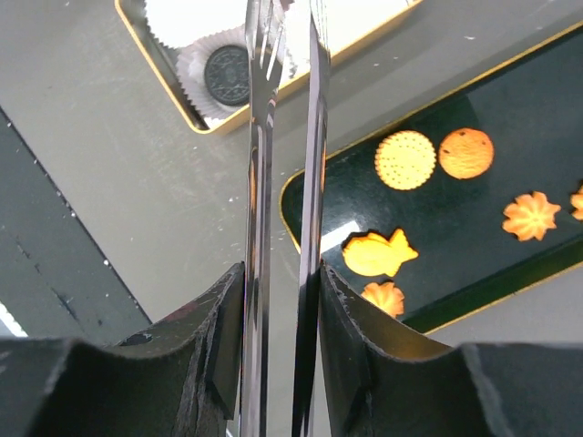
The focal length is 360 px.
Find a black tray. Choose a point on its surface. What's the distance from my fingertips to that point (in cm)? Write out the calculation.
Where the fingertips would meet: pixel (282, 270), depth: about 14.9 cm
Black tray: pixel (470, 264), depth: about 32.4 cm
Ahead = object depth - fingertip depth = 32.4 - 14.9 = 17.5 cm
Right of the fingertips: about 16.7 cm
Down from the fingertips: about 1.9 cm
Straight-line distance = sqrt(ahead^2 + right^2 + down^2) = sqrt(17.5^2 + 16.7^2 + 1.9^2) = 24.3 cm
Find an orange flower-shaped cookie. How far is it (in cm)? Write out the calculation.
Position in the image: (531, 214)
Edges: (516, 236), (546, 197)
Size in the image = sqrt((546 - 516)^2 + (236 - 197)^2) = 49 px
Real size: about 4.0 cm
Depth = focal length * real size / size in the image = 360 * 4.0 / 49 = 29.4 cm
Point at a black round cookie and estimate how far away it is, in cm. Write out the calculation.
Position in the image: (225, 68)
Edges: (224, 47), (228, 105)
Size in the image = sqrt((228 - 224)^2 + (105 - 47)^2) = 58 px
Real size: about 4.3 cm
Depth = focal length * real size / size in the image = 360 * 4.3 / 58 = 26.7 cm
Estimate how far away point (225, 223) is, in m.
0.327
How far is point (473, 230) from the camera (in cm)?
31.6
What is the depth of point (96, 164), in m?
0.320
